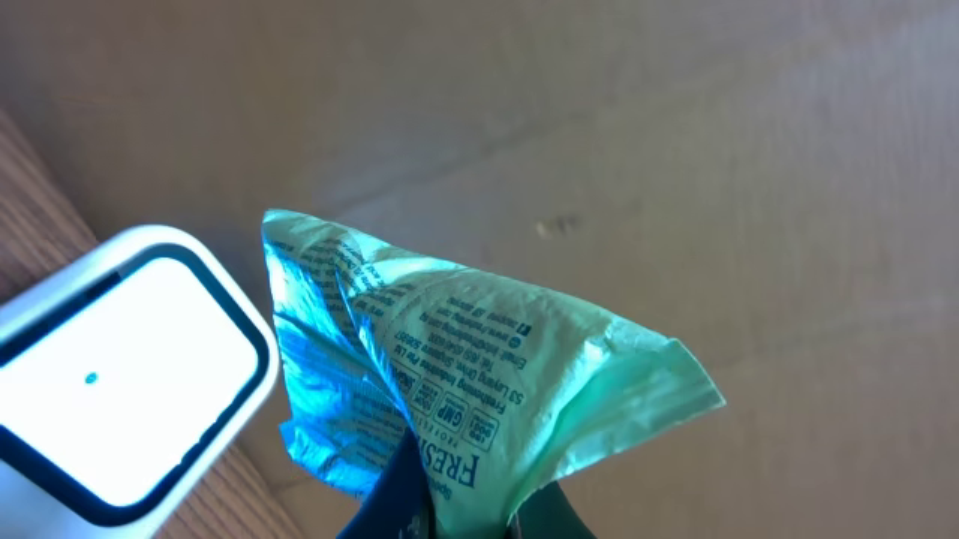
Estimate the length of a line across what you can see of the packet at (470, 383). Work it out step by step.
Physical span ≈ 4.0 cm
Opposite edges: (434, 503), (503, 277)
Span in the image = sqrt((503 - 434)^2 + (503 - 277)^2) = 236 px
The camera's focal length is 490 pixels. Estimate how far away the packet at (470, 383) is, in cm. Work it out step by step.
Distance = focal length * physical span / span in the image = 490 * 4.0 / 236 = 8.3 cm
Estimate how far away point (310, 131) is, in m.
0.240
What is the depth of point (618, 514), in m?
0.298
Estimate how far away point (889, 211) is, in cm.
21.3
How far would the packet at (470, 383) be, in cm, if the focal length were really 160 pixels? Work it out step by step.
Distance = focal length * physical span / span in the image = 160 * 4.0 / 236 = 2.7 cm
